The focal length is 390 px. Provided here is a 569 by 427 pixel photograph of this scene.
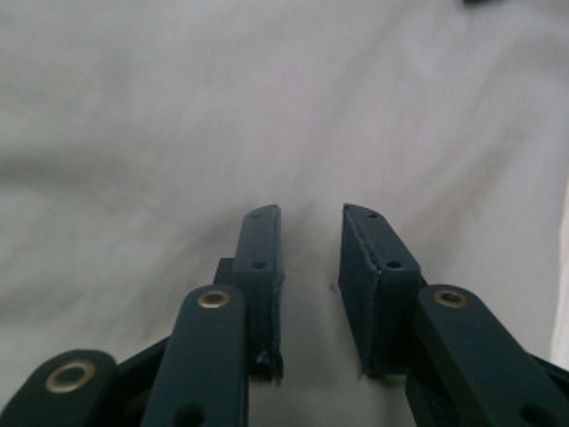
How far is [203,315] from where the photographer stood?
66 millimetres

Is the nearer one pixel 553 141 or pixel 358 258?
pixel 358 258

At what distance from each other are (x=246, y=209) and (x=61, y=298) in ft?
0.168

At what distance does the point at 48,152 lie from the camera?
0.326ft

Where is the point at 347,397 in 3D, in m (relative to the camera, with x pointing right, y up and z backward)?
(0.014, -0.042, -0.088)

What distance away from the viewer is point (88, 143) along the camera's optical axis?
0.105 meters

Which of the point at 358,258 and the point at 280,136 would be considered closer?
the point at 358,258

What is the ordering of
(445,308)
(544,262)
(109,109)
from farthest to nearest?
(544,262), (109,109), (445,308)

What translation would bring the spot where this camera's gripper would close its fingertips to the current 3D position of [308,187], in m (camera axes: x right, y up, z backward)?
(0.001, 0.016, -0.006)

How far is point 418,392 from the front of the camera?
0.239ft

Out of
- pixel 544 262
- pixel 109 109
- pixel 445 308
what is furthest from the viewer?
pixel 544 262

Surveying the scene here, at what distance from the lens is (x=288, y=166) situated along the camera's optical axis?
12.3cm

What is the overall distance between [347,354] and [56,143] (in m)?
0.093

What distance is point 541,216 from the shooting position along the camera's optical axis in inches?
6.11

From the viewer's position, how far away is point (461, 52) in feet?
0.623

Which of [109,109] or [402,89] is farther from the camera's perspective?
[402,89]

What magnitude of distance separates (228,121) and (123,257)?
2.21 inches

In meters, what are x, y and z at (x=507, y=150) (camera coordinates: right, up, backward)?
(0.097, 0.027, -0.169)

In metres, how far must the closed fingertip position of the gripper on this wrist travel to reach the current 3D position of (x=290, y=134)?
0.039

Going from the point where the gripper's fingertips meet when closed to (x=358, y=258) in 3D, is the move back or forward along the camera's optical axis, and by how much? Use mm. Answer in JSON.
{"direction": "back", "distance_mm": 30}

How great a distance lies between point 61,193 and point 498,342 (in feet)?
0.331

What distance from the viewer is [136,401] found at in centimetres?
6.1

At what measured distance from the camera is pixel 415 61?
0.180m

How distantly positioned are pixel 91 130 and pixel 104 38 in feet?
0.131

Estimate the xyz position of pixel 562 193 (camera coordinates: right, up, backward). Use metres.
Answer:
(0.119, 0.009, -0.167)

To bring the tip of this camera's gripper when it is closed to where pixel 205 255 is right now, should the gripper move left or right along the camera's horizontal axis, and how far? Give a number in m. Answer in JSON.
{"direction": "left", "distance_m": 0.027}

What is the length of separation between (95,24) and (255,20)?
2.52 inches
